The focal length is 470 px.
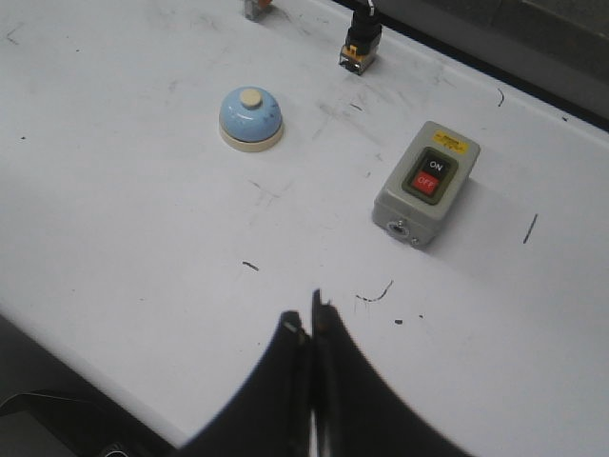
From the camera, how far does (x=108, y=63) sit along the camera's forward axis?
0.489 meters

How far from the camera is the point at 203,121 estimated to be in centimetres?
46.3

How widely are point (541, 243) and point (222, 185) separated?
0.296m

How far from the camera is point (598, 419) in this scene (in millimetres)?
356

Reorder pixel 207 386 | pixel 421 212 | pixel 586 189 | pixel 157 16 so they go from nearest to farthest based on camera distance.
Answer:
pixel 207 386 → pixel 421 212 → pixel 586 189 → pixel 157 16

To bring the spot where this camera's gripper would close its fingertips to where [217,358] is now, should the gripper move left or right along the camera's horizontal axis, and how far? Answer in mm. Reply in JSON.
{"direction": "left", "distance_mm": 66}

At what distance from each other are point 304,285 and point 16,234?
239 mm

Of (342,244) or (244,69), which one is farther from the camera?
(244,69)

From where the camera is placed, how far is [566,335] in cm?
38.7

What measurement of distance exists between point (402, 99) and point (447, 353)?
0.268 meters

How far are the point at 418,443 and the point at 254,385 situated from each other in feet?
0.095

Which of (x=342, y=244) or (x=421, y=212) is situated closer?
(x=421, y=212)

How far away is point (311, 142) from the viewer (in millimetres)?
463

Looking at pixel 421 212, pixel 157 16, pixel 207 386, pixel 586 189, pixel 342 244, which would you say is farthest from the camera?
pixel 157 16

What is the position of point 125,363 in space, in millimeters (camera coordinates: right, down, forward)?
(-129, 106, 344)

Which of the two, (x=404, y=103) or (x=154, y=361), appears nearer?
(x=154, y=361)

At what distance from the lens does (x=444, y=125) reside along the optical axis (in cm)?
48.9

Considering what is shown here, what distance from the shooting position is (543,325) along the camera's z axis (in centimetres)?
39.0

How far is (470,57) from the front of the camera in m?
0.537

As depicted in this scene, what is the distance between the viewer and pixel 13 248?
0.379 metres

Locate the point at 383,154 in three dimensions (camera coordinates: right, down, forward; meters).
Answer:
(0.081, -0.062, 0.463)

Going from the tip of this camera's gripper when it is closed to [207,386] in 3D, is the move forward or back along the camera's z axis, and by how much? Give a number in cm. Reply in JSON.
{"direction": "forward", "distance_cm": 22.5}

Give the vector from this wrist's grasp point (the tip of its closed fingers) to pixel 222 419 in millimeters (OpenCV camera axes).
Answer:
(-15, -2, -46)

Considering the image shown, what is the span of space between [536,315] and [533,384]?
2.25 inches

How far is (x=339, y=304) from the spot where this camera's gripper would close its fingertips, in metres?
0.270

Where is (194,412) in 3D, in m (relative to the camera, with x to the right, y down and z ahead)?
(-0.075, 0.137, 0.332)

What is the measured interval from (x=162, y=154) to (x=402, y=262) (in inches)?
9.46
